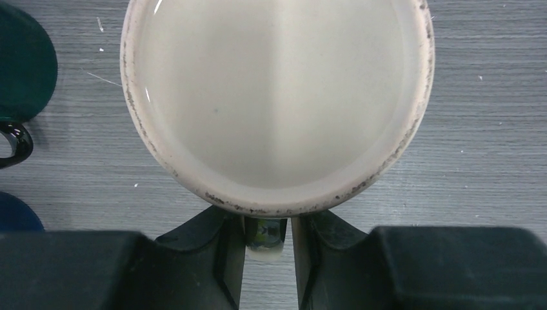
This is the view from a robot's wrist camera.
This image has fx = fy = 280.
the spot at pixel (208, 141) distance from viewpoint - 9.1 centimeters
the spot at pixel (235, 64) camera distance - 9.1 centimeters
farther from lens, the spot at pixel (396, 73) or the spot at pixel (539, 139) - the spot at pixel (539, 139)
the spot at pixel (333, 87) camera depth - 8.8 centimeters
